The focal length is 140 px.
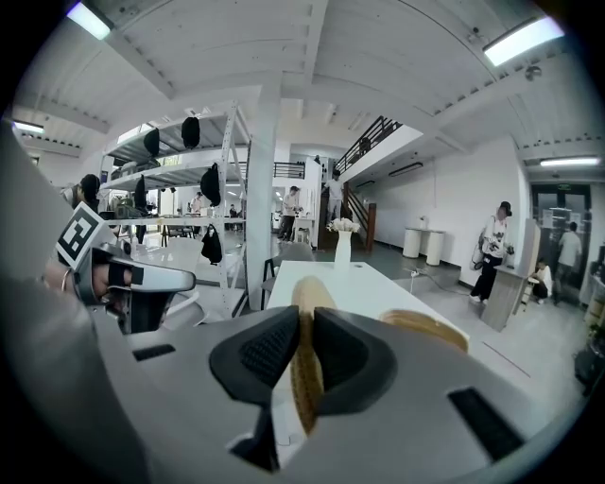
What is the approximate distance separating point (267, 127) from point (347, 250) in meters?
1.433

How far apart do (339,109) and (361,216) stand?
4.830 m

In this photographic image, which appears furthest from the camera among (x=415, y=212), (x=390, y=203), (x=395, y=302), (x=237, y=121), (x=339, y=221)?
(x=390, y=203)

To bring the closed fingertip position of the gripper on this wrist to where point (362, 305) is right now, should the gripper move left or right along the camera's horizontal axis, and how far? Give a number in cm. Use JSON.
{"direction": "right", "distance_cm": 20.4}

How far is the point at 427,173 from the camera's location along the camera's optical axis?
259.7cm

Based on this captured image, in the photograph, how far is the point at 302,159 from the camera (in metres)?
6.362

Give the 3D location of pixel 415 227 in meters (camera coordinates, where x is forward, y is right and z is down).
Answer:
(3.101, 2.746, -0.280)

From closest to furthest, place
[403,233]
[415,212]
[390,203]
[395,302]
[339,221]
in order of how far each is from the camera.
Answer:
[395,302], [339,221], [415,212], [403,233], [390,203]

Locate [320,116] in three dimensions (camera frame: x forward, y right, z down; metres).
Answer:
(5.362, 0.634, -5.599)

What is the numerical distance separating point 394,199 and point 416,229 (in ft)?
4.496

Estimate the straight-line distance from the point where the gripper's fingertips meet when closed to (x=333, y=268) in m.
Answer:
0.754

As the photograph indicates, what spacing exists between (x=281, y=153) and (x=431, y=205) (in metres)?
5.998

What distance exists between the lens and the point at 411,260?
9.143 feet

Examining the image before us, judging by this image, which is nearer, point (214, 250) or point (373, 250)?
point (214, 250)

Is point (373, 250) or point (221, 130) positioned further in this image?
point (373, 250)

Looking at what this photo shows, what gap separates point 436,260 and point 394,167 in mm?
2664

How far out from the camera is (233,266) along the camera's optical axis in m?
1.169

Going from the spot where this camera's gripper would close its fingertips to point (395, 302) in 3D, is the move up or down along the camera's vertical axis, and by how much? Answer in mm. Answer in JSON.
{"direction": "down", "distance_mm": 193}

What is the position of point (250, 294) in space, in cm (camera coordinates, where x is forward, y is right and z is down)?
(142.3, -61.7, 60.8)

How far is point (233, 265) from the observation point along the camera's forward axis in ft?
3.919

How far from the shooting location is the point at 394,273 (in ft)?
6.855

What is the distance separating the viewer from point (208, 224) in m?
0.873

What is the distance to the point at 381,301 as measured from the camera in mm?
487

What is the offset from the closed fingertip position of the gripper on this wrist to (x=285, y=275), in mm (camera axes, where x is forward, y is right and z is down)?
(600, -100, 136)

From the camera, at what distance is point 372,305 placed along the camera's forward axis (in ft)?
1.505

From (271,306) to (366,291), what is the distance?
1.282 ft

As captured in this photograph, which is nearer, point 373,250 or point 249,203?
point 249,203
